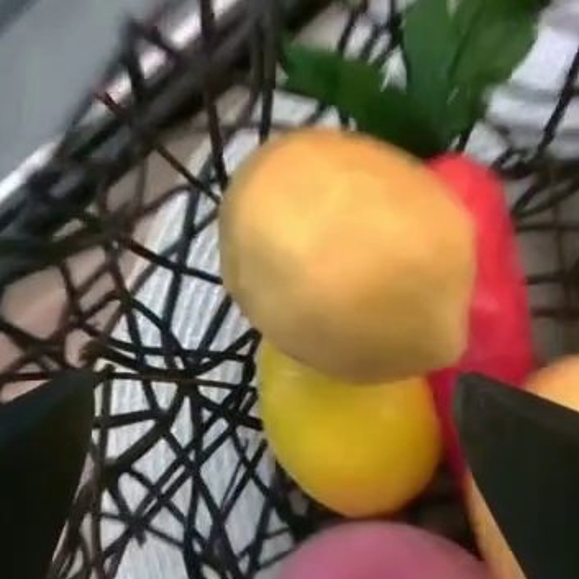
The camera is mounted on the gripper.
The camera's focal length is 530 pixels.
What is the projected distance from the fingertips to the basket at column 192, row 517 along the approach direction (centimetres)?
About 8.6 centimetres.
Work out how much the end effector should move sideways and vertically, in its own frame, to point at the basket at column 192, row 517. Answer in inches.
1.0 inches to the left / 4.3 inches down.
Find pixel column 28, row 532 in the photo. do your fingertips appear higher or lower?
Higher.
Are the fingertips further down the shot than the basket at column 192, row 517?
No.
